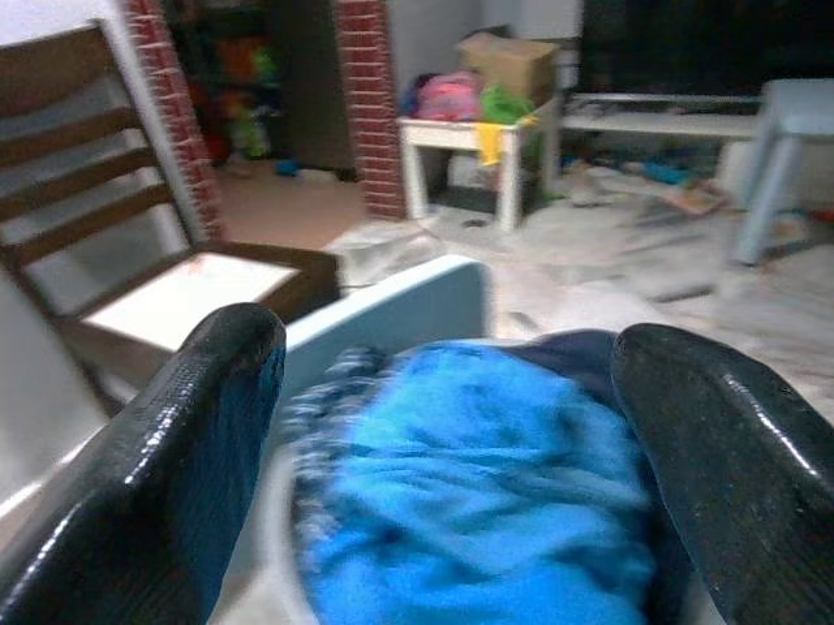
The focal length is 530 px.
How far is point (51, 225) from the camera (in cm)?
100.9
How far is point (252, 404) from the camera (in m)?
0.081
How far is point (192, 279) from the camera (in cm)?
103.1
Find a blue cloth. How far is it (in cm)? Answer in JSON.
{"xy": [493, 504], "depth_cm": 30.4}
